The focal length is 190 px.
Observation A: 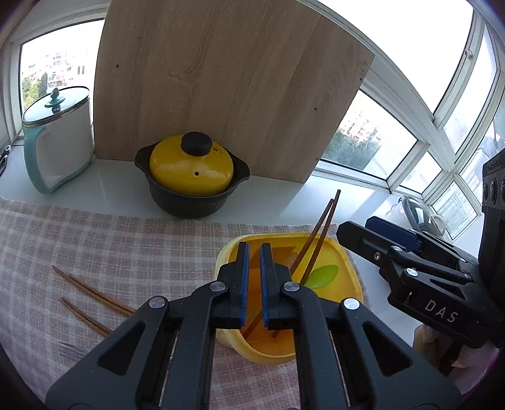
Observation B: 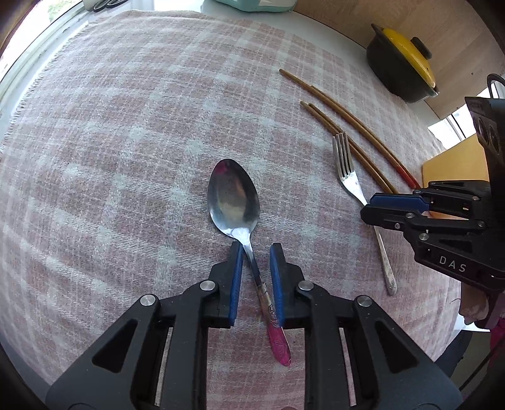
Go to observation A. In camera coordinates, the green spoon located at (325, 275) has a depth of 8.0 in.
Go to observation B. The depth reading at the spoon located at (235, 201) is 5.1 in.
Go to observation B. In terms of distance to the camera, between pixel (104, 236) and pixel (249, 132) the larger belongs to pixel (249, 132).
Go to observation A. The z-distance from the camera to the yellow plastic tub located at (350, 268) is 7.4 in.
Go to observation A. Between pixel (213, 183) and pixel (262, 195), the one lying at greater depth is pixel (262, 195).
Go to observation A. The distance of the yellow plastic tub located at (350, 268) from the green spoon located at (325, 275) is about 1.3 in.
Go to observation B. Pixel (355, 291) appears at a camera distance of 5.6 in.
